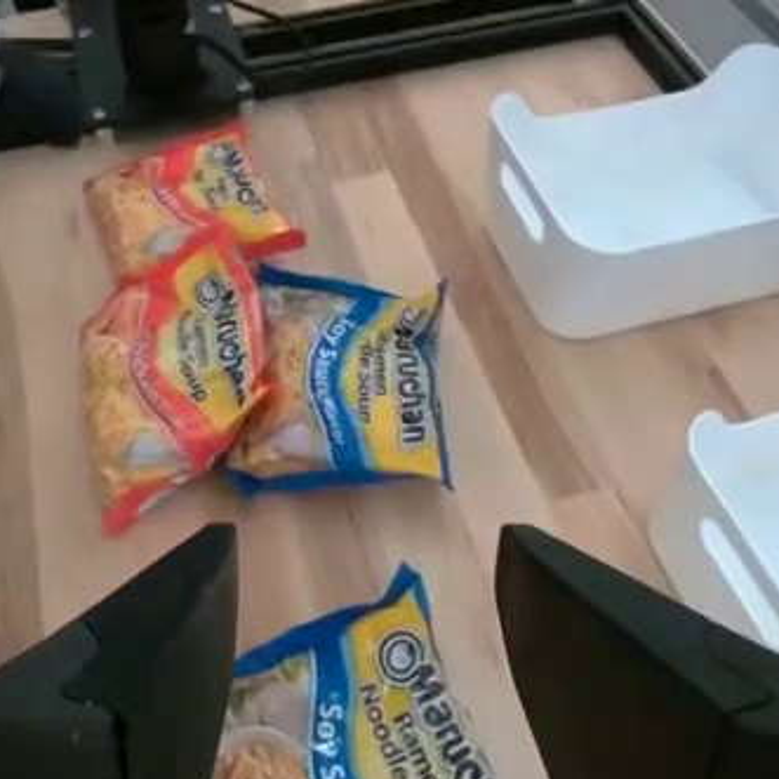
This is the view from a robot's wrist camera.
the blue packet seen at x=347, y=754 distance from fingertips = 21.7 centimetres
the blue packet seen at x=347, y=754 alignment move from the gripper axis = right: 0.7 centimetres, down: 16.8 centimetres
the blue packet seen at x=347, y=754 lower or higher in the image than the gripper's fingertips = lower
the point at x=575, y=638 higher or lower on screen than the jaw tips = lower
